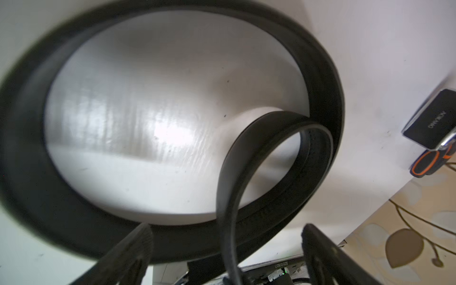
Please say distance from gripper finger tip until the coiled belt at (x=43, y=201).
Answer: Around 105 mm to the coiled belt at (x=43, y=201).
